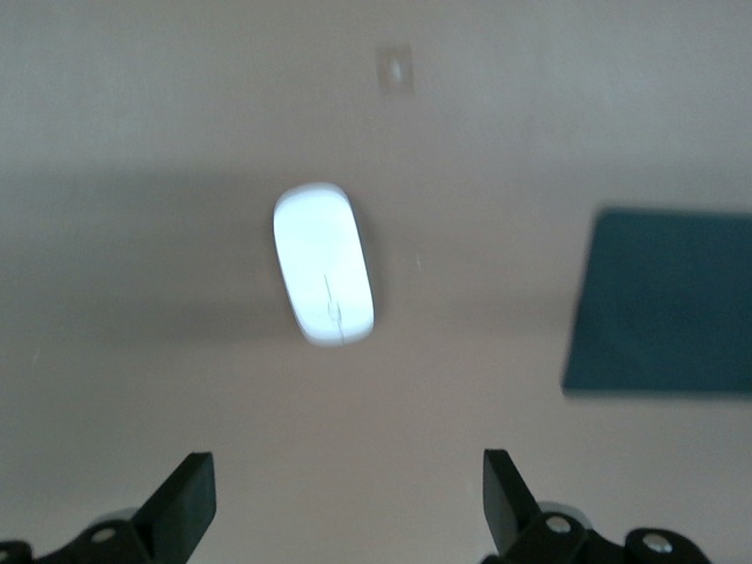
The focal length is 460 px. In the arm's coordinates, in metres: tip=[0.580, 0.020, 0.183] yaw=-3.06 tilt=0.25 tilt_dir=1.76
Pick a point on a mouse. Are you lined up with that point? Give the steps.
Mouse: pixel (323, 279)
Where the gripper would land: (357, 288)
Gap right in the picture ≈ -0.024 m
Gap up in the picture ≈ 0.008 m
Picture right, in the arm's axes = (cos(yaw), sin(yaw)) = (cos(-3.06), sin(-3.06)) = (-0.997, -0.082)
Picture up, in the arm's axes = (-sin(yaw), cos(yaw)) = (0.082, -0.997)
Move = gap right · picture right + gap up · picture up = -0.024 · (-0.997, -0.082) + 0.008 · (0.082, -0.997) = (0.025, -0.006) m
Target = tip + move = (0.580, 0.020) + (0.025, -0.006) = (0.605, 0.014) m
Distance to move = √(0.025² + (-0.006)²) = 0.026 m
Lined up (within 0.02 m)? 0.026 ≥ 0.02, so no
